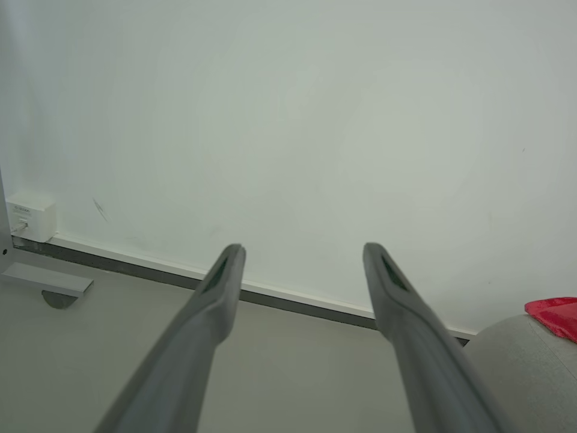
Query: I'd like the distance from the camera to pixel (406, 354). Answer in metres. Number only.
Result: 0.070
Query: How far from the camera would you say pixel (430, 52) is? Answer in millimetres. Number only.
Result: 548
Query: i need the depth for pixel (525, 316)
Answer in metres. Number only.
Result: 0.559
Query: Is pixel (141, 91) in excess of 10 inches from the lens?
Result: Yes
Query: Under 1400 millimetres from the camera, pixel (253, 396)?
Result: Yes
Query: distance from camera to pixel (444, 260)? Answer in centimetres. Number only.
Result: 75.2
